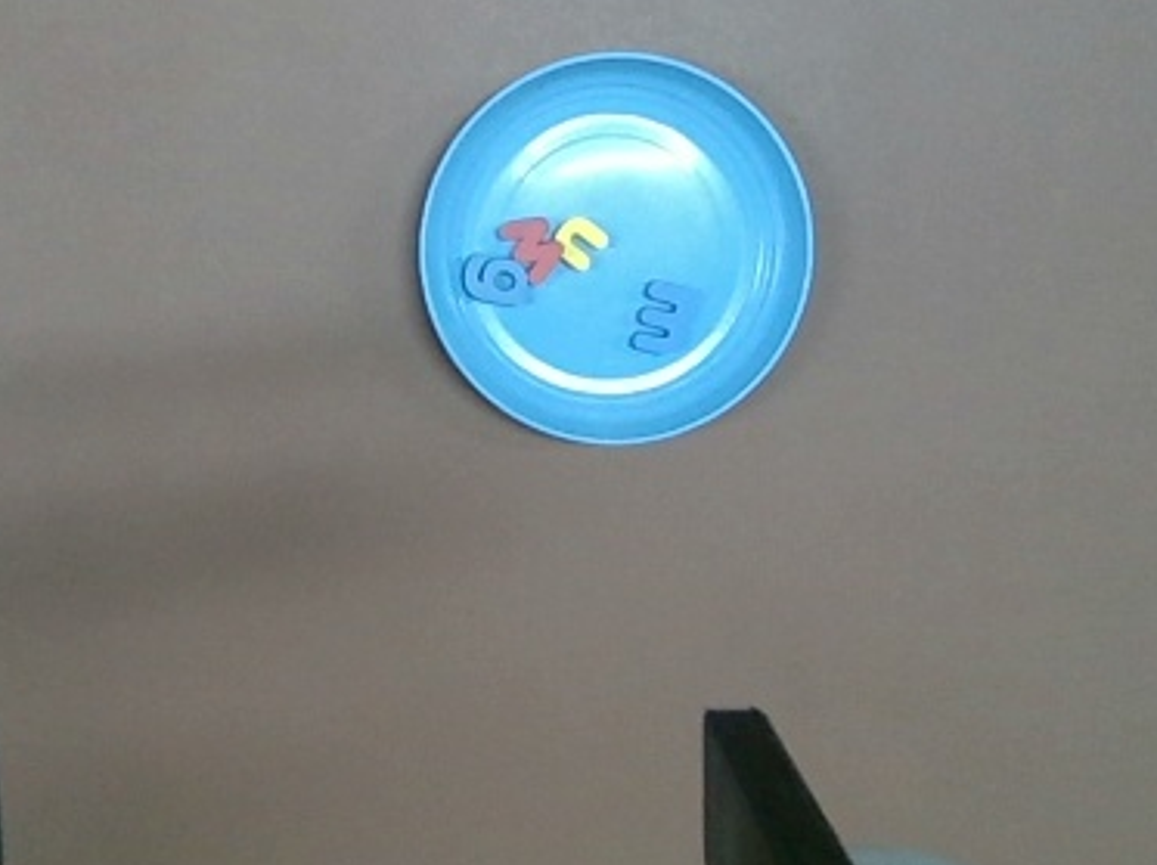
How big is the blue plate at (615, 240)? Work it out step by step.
Physical span ~ 19.6 cm
Opposite edges: (420, 248), (811, 248)
Span in pixels = 811 - 420 = 391 px
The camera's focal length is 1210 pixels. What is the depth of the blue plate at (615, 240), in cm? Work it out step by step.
Depth = focal length * physical span / span in pixels = 1210 * 19.6 / 391 = 60.7 cm
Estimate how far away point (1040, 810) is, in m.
0.655
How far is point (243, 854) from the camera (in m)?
0.661
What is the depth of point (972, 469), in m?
0.634
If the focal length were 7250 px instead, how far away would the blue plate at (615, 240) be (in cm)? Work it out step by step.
Depth = focal length * physical span / span in pixels = 7250 * 19.6 / 391 = 363.4 cm
